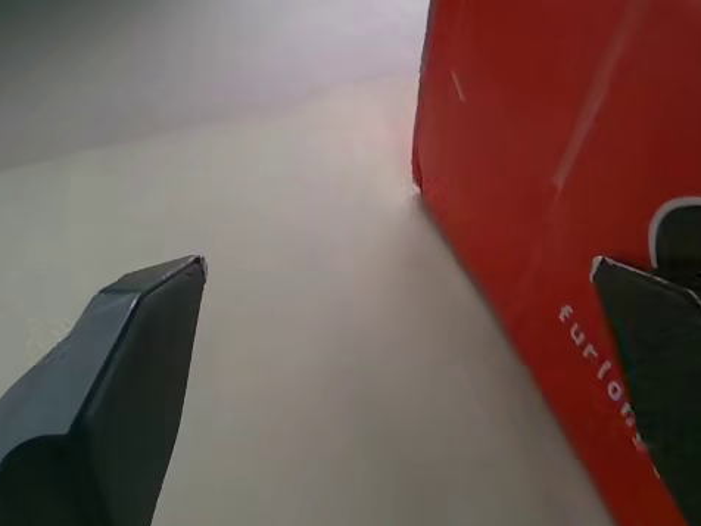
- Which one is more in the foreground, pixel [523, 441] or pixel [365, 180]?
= pixel [523, 441]
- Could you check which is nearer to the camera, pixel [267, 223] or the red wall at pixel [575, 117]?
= red wall at pixel [575, 117]
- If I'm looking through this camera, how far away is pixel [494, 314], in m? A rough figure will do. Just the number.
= 0.13
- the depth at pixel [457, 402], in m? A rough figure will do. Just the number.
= 0.12
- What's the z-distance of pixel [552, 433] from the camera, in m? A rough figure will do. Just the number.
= 0.11
